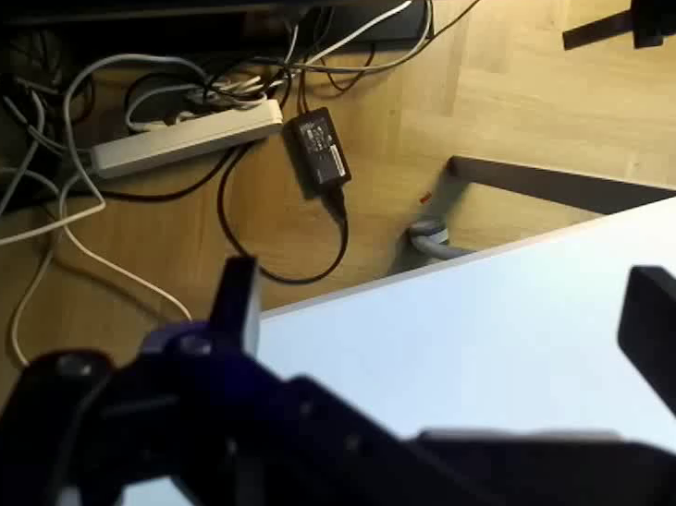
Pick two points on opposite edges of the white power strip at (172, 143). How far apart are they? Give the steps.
Actual size ≈ 31.6 cm
Endpoints: (90, 166), (281, 113)
Size in pixels = √((281 - 90)² + (166 - 113)²) = 198 px
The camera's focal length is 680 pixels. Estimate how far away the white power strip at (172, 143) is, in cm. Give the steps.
Distance from the camera = focal length · actual size / size in pixels = 680 · 31.6 / 198 = 108.5 cm
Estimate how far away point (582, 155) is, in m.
1.275
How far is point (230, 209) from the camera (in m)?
1.189
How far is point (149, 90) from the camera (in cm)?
112.7
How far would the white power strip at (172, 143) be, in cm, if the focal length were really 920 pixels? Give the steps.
Distance from the camera = focal length · actual size / size in pixels = 920 · 31.6 / 198 = 146.8 cm
